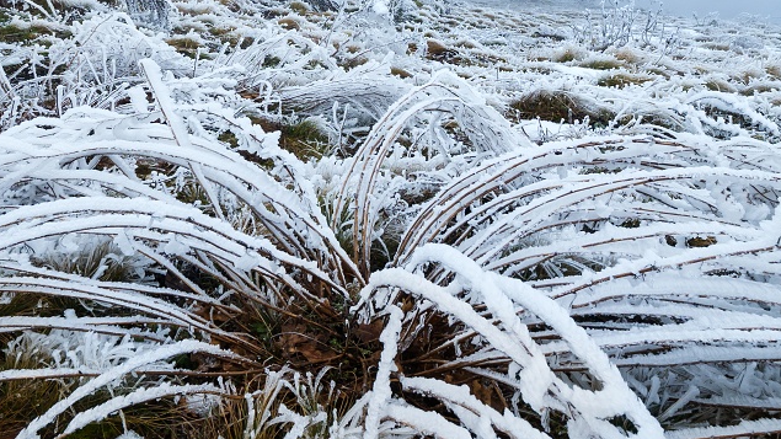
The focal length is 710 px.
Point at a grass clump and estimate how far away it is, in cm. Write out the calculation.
Position in the image: (556, 108)
Endpoints: (508, 105), (611, 114)
Span in the image = √((611 − 508)² + (114 − 105)²) = 103 px
Actual span ≈ 40.0 cm
Depth = focal length × actual span ÷ span in the image = 710 × 40.0 ÷ 103 = 275.7 cm
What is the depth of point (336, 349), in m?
1.014
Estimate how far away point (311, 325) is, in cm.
104.0
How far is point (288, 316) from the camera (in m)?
1.052
